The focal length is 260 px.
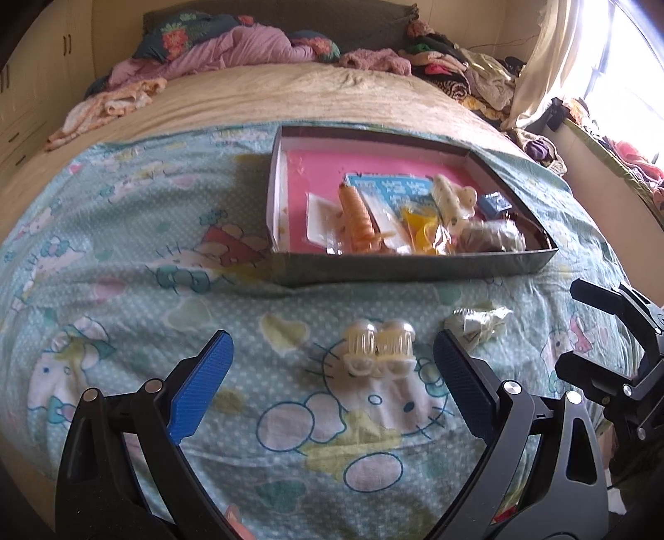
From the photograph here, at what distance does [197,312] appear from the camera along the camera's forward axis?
15.2 centimetres

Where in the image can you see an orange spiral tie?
(357, 216)

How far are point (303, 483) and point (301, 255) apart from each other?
0.136 metres

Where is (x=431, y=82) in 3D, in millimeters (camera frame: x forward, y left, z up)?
(1245, -645, 1170)

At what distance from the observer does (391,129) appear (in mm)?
420

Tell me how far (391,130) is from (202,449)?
507 mm

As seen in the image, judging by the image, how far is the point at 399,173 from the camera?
1.010ft

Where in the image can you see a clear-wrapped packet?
(473, 324)

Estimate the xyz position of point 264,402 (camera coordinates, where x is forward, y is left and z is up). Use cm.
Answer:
(13.0, 3.9, -8.0)

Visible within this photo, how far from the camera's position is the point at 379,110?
20.76 inches

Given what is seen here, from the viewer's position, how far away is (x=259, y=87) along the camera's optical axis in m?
0.609

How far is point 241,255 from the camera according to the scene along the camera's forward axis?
199 mm

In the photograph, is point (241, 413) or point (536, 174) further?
point (536, 174)

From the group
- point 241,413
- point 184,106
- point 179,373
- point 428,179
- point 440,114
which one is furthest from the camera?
point 440,114

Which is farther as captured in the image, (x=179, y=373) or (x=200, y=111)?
(x=200, y=111)

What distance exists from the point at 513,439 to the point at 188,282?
194 millimetres

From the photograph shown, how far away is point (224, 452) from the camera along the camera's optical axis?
10.7 centimetres

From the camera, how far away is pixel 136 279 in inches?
6.03

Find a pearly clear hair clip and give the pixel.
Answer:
(380, 345)

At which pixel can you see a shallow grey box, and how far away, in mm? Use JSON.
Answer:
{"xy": [415, 270], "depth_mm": 177}

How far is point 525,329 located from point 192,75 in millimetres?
1534
